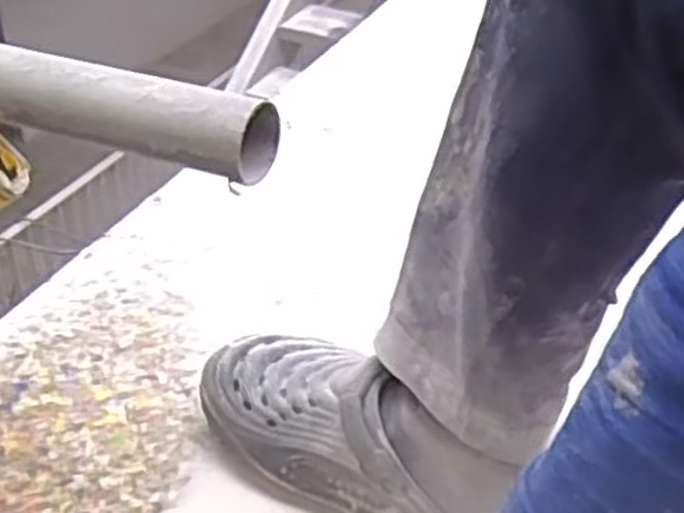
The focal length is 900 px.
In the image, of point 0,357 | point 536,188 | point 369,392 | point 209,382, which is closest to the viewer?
point 536,188

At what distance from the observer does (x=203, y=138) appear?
48.2 centimetres

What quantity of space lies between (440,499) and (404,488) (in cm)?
2.5

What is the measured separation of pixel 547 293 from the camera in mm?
508

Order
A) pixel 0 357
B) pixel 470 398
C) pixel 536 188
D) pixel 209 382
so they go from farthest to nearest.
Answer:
pixel 0 357 > pixel 209 382 > pixel 470 398 > pixel 536 188

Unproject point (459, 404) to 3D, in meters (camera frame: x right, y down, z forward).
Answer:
(0.074, 0.093, 0.578)

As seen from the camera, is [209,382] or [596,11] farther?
[209,382]

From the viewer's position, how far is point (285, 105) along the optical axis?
1.177 meters

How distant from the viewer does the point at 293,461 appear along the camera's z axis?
2.225 feet

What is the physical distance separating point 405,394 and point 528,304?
0.133 meters

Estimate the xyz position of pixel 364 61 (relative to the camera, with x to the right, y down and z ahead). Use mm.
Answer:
(35, -305, 1392)

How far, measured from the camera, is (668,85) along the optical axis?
427 millimetres

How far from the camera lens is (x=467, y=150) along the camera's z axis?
53.6cm

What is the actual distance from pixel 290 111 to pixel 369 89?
23.7 centimetres

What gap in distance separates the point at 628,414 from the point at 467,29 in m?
1.254

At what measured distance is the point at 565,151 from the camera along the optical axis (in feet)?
1.514

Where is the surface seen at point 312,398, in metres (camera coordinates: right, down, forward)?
(-0.021, 0.103, 0.665)

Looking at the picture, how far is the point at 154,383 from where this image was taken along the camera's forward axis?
0.782 meters

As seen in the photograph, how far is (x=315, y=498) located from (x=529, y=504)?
0.320 meters

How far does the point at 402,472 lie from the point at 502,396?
0.334 ft

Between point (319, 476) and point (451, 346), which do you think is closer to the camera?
point (451, 346)

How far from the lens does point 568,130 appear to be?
456 mm

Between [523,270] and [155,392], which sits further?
[155,392]
